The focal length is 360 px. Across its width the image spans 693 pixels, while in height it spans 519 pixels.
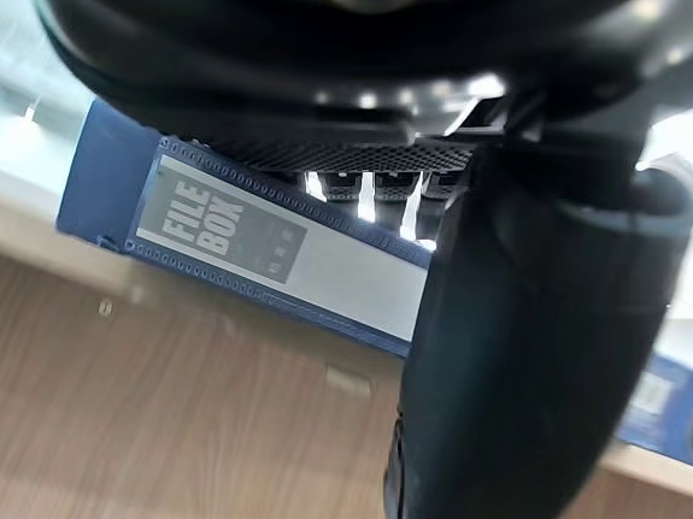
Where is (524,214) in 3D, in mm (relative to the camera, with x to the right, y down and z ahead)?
(23, -6, 46)

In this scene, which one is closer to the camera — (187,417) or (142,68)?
(142,68)

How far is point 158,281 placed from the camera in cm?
13.2

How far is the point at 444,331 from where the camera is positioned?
57 mm

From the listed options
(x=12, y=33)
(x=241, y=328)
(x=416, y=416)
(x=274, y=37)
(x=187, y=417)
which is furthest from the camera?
(x=187, y=417)

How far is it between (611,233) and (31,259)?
0.169 m

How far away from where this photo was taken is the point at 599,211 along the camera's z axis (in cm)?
4.2

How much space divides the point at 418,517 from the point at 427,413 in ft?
0.073

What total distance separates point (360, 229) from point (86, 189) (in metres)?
0.079

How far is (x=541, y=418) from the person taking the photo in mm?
50

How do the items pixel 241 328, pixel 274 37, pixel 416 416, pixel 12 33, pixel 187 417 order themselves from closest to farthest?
pixel 274 37 < pixel 416 416 < pixel 241 328 < pixel 12 33 < pixel 187 417

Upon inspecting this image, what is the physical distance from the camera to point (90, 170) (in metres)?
0.107

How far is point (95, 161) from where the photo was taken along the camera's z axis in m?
0.107

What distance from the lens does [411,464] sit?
65mm

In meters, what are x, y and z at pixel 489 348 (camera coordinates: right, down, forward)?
(0.020, 0.013, 0.049)

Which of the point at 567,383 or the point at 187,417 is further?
the point at 187,417

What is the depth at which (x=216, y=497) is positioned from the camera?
283mm

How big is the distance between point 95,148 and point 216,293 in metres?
0.053

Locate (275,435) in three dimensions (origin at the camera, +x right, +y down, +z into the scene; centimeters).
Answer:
(-5.7, 14.2, 28.7)

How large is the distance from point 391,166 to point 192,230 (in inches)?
2.31

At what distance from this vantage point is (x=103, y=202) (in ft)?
0.354

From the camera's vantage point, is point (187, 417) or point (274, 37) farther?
point (187, 417)
